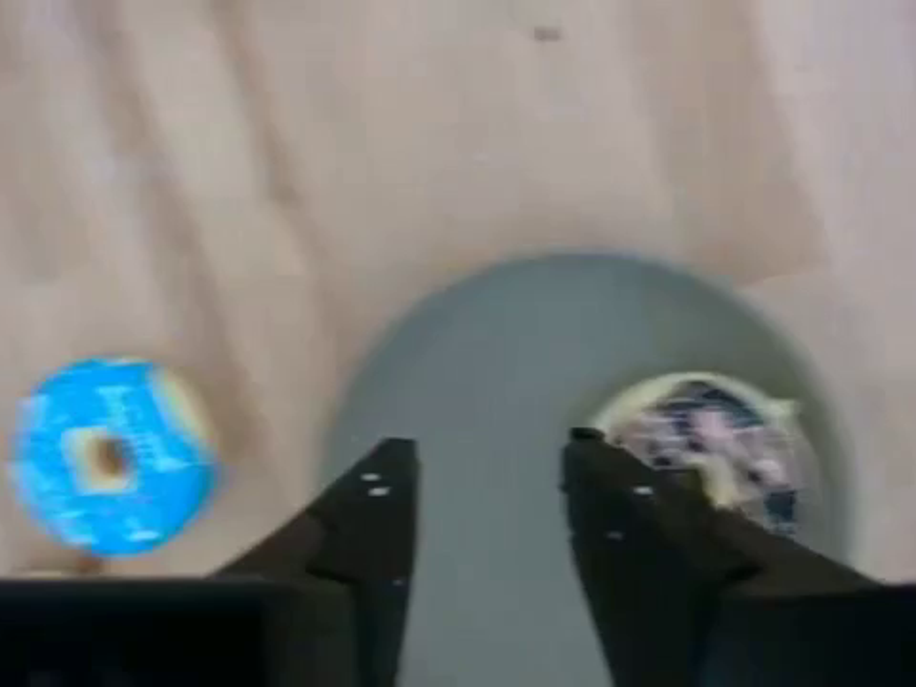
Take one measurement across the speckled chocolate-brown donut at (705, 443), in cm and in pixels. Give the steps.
Real span ≈ 7.4 cm
Opposite edges: (616, 394), (811, 478)
Span in pixels = √((811 − 616)² + (478 − 394)²) = 212 px
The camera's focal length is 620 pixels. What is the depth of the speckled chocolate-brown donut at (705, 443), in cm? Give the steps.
Distance from the camera = focal length × real span ÷ span in pixels = 620 × 7.4 ÷ 212 = 21.6 cm
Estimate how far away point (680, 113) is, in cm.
22.8
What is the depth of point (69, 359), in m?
0.271
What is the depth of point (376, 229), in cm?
24.8
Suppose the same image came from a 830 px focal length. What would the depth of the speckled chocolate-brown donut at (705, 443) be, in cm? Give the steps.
Distance from the camera = focal length × real span ÷ span in pixels = 830 × 7.4 ÷ 212 = 29.0 cm
